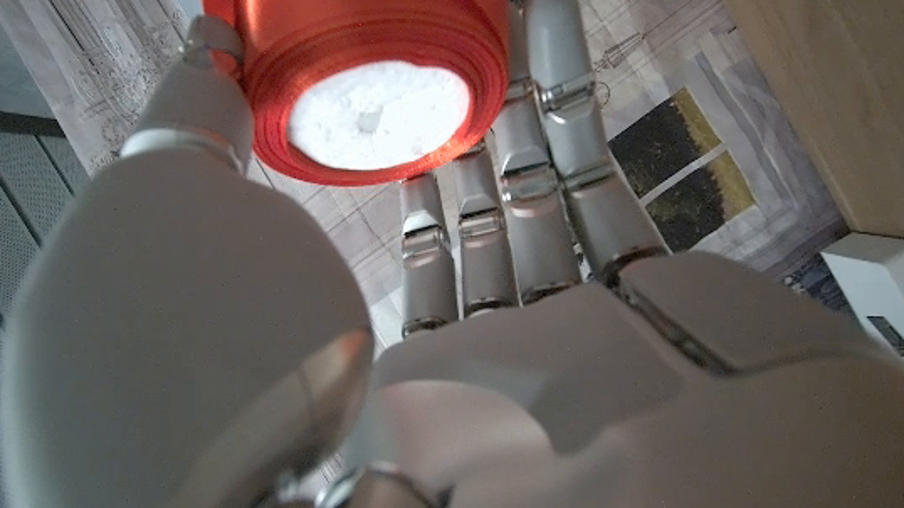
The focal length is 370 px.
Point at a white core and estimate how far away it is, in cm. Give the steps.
Location: (378, 113)
Edge pixels: (291, 115), (466, 115)
Apparent span = 466 - 291 = 175 px
Real span: about 4.8 cm
Distance = focal length * real span / apparent span = 370 * 4.8 / 175 = 10.1 cm
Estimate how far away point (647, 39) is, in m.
0.47
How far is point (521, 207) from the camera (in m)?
0.11
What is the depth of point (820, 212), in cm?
47.8
